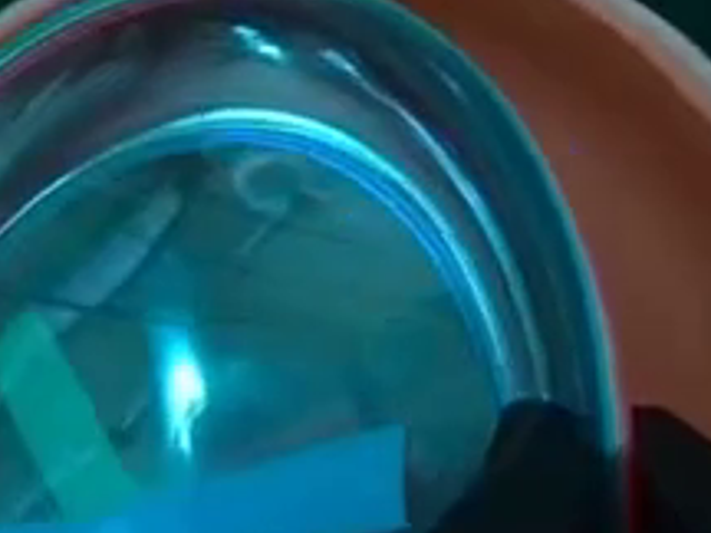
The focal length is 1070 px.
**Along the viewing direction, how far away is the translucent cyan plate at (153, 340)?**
15.9 cm

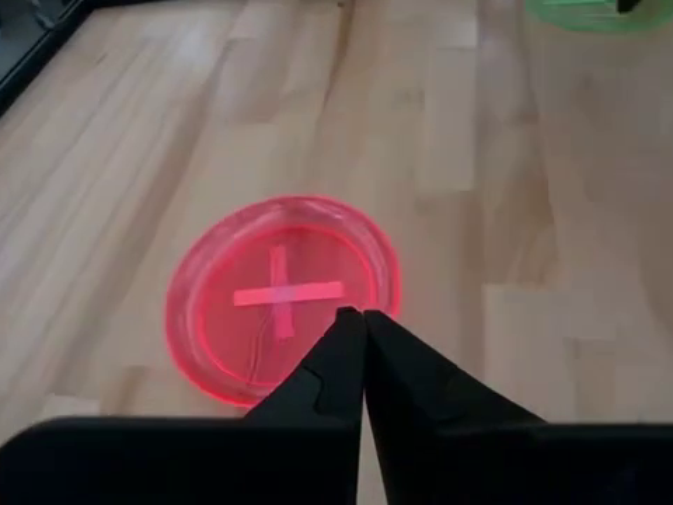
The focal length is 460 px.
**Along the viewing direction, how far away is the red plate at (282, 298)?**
31.0 cm

